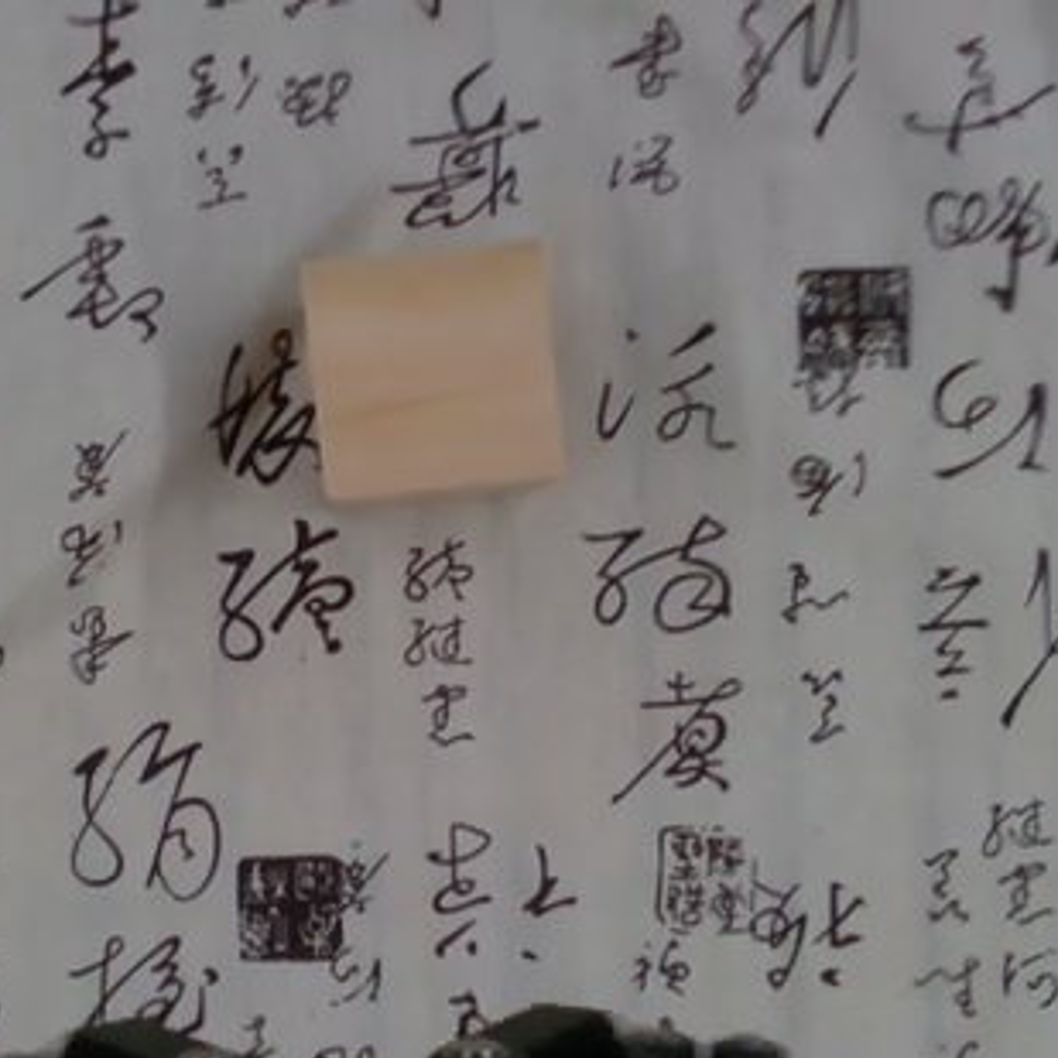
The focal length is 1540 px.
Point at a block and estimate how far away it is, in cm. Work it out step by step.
Position in the image: (433, 378)
Opposite edges: (314, 385), (552, 364)
Size in the image = sqrt((552 - 314)^2 + (385 - 364)^2) = 239 px
Physical size ≈ 6.0 cm
Distance = focal length * physical size / size in the image = 1540 * 6.0 / 239 = 38.7 cm
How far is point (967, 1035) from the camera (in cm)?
43.7
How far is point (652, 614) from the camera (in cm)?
43.7
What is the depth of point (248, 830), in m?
0.440
